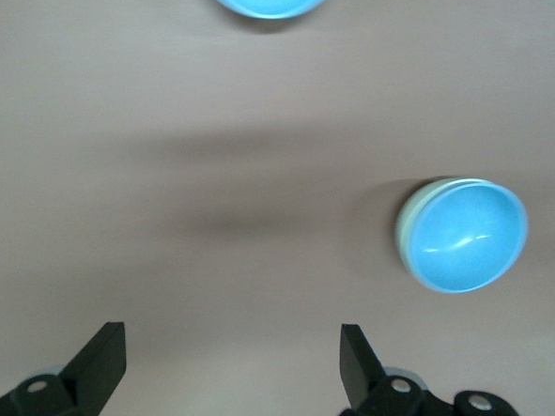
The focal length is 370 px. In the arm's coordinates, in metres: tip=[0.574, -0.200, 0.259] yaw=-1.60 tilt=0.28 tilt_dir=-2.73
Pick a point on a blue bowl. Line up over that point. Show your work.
Blue bowl: at (468, 235)
Spot straight below the gripper: (219, 173)
Offset right in the image ≈ 0.305 m
Offset up in the image ≈ -0.089 m
Image right, in the arm's axes = (cos(yaw), sin(yaw)) = (cos(-1.60), sin(-1.60)) = (-0.029, -1.000)
Image up, in the arm's axes = (-sin(yaw), cos(yaw)) = (1.000, -0.029)
Move = offset right × image right + offset up × image up = 0.305 × (-0.029, -1.000) + (-0.089) × (1.000, -0.029) = (-0.098, -0.302) m
Target = tip + move = (0.574, -0.200) + (-0.098, -0.302) = (0.476, -0.502) m
Distance to move = √((-0.098)² + (-0.302)²) = 0.318 m
Lined up before moving (within 0.02 m)? 0.318 ≥ 0.02, so no
